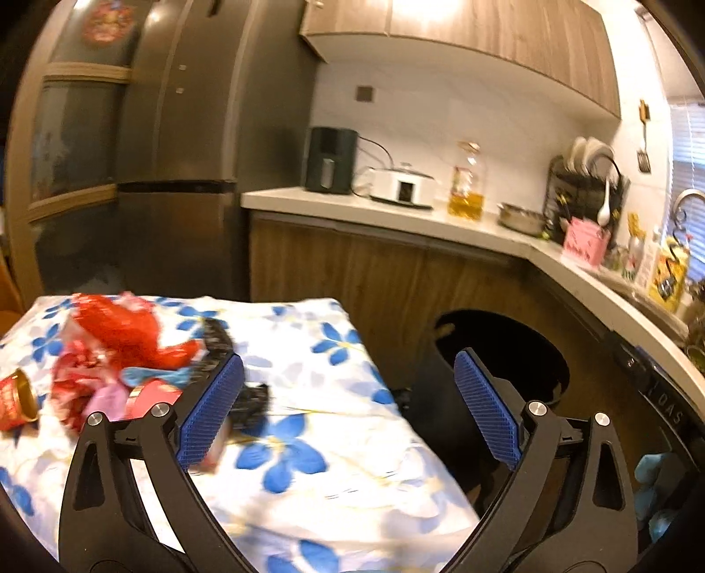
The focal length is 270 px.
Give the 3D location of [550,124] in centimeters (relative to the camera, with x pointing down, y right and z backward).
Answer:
(-84.2, 108.8, -95.8)

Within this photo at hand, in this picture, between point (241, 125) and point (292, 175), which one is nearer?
point (241, 125)

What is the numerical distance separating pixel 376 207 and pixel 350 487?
2.564 ft

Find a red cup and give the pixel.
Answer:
[16,399]

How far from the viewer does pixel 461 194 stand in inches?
40.25

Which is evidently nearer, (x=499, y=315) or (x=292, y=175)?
(x=499, y=315)

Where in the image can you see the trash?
[119, 353]

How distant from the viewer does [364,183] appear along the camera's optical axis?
49.27 inches

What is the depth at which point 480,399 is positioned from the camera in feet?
0.279

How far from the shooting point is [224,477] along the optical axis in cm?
17.3

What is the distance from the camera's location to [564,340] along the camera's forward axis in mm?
479

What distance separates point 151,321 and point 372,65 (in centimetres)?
147.3

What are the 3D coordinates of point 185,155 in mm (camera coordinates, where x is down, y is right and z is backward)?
(-422, -555, -709)

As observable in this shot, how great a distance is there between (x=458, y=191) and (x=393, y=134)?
453mm

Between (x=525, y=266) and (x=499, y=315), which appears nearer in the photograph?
(x=499, y=315)

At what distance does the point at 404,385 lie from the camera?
3.379 ft

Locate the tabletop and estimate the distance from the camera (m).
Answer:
(335, 476), 0.203 m

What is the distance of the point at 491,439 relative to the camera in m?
0.071

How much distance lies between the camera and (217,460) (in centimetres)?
18.2

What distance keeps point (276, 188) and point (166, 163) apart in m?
0.488
